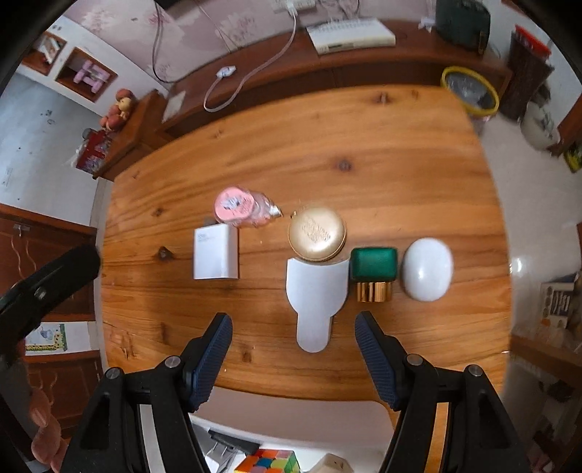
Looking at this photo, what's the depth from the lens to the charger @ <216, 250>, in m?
Looks like 0.214 m.
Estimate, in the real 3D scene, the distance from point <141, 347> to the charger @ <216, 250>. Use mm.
About 230 mm apart.
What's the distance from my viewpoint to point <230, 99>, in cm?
Looks like 67.7 cm.
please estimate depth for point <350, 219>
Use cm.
Estimated at 20.6 cm.
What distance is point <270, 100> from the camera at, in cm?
It's 77.4 cm away.
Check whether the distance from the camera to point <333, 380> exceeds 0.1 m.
yes
